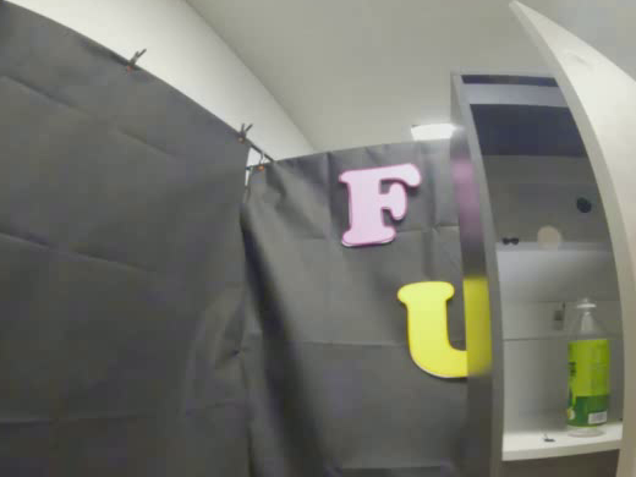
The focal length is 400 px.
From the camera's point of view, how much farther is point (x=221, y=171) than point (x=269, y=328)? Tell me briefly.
19.7 centimeters behind.
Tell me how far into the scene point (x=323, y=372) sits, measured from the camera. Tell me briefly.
I'd say 114.6 centimeters.
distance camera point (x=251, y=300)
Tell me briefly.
Around 132.0 centimeters.
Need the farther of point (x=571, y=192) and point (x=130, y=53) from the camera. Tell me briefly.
My answer is point (x=130, y=53).
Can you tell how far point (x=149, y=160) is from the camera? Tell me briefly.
110.0 centimeters.
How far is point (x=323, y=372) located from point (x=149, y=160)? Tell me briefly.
Close to 92.0 centimeters.
